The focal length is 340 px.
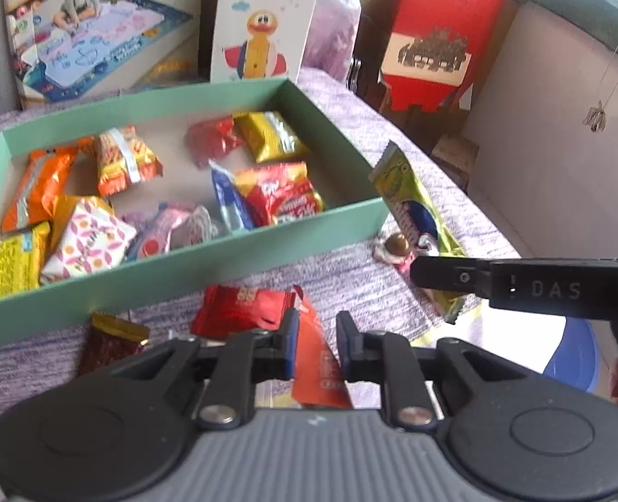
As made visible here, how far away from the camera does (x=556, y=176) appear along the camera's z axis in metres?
1.025

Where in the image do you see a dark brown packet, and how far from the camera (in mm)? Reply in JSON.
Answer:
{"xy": [108, 341], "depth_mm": 207}

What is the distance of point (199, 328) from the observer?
23.9 centimetres

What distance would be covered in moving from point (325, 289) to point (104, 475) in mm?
255

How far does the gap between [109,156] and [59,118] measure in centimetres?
11.6

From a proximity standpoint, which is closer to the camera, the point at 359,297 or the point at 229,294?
the point at 229,294

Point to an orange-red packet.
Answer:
(316,366)

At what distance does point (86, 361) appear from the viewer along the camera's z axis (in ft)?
0.639

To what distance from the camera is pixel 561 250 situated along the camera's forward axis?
3.526 ft

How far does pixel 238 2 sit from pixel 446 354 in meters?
0.473

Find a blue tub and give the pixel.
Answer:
(570, 352)

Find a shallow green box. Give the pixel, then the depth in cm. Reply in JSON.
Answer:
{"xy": [239, 257], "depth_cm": 24.9}

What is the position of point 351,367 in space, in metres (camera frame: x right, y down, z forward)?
(0.013, 0.037, 0.101)

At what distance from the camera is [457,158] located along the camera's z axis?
1046mm

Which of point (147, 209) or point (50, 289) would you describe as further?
point (147, 209)

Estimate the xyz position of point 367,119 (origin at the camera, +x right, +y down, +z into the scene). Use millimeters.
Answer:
(94, -210, 504)

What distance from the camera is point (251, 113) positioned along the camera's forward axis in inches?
15.41

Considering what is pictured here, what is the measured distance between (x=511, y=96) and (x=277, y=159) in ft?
4.004

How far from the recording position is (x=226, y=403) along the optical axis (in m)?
0.064

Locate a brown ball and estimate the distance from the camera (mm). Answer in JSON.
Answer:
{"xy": [396, 251], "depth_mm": 320}

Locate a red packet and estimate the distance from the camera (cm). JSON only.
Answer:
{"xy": [244, 312], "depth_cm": 23.7}

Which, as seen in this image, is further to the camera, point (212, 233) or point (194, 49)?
point (194, 49)

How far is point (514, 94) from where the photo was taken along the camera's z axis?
1061mm
